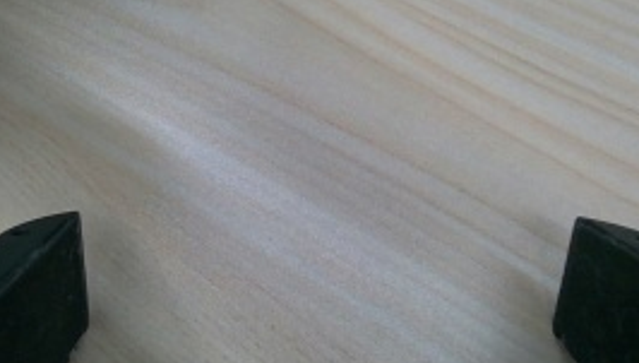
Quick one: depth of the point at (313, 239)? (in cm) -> 11.0 centimeters
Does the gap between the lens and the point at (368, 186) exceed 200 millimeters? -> nope
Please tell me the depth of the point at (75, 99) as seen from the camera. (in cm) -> 12.1 centimeters
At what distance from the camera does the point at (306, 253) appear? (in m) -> 0.108 meters
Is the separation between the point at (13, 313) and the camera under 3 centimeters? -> nope
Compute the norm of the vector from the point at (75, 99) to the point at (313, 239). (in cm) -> 6.6 centimeters
